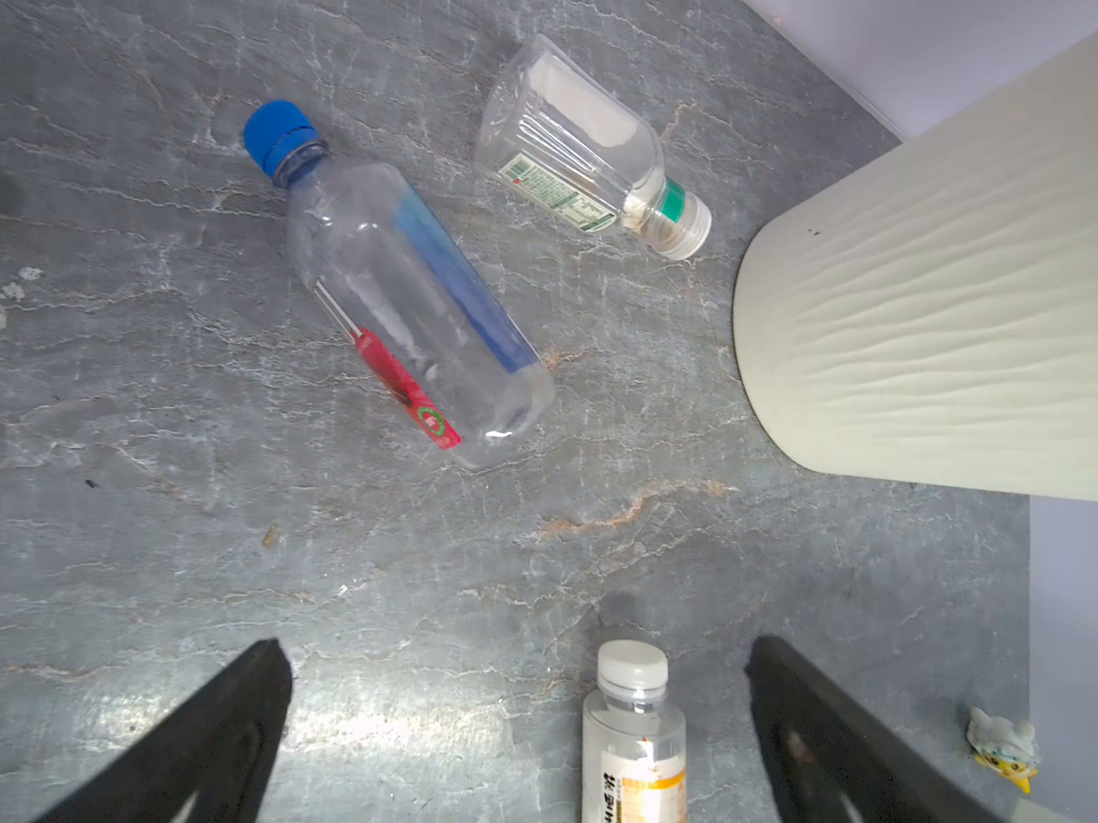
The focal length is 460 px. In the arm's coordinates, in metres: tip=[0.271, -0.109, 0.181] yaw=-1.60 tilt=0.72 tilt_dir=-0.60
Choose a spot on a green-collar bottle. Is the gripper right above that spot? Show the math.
Green-collar bottle: at (576, 163)
Where the gripper would land: (365, 548)
Offset right in the image ≈ 0.098 m
Offset up in the image ≈ 0.197 m
Image right, in the arm's axes = (cos(yaw), sin(yaw)) = (cos(-1.60), sin(-1.60)) = (-0.029, -1.000)
Image up, in the arm's axes = (-sin(yaw), cos(yaw)) = (1.000, -0.029)
Move = offset right · image right + offset up · image up = 0.098 · (-0.029, -1.000) + 0.197 · (1.000, -0.029) = (0.194, -0.104) m
Target = tip + move = (0.271, -0.109) + (0.194, -0.104) = (0.465, -0.213) m
Length of the move = √(0.194² + (-0.104)²) = 0.220 m
Lined up (within 0.02 m)? 0.220 ≥ 0.02, so no
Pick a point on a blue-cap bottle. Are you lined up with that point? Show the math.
Blue-cap bottle: at (405, 314)
Where the gripper would land: (365, 548)
Offset right in the image ≈ 0.004 m
Offset up in the image ≈ 0.103 m
Image right, in the arm's axes = (cos(yaw), sin(yaw)) = (cos(-1.60), sin(-1.60)) = (-0.029, -1.000)
Image up, in the arm's axes = (-sin(yaw), cos(yaw)) = (1.000, -0.029)
Move = offset right · image right + offset up · image up = 0.004 · (-0.029, -1.000) + 0.103 · (1.000, -0.029) = (0.103, -0.007) m
Target = tip + move = (0.271, -0.109) + (0.103, -0.007) = (0.374, -0.116) m
Length of the move = √(0.103² + (-0.007)²) = 0.103 m
Lined up (within 0.02 m)? 0.103 ≥ 0.02, so no
